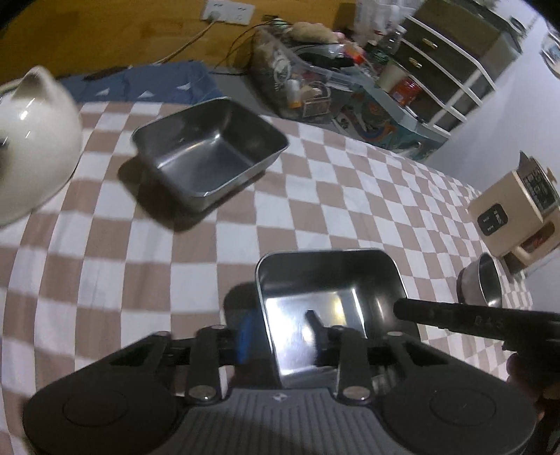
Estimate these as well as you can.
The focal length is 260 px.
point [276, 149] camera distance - 10.1 inches.
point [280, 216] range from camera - 10.1 inches.
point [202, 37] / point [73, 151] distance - 31.2 inches.
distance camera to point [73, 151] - 7.1 inches.
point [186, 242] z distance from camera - 8.2 inches.
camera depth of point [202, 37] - 25.0 inches.
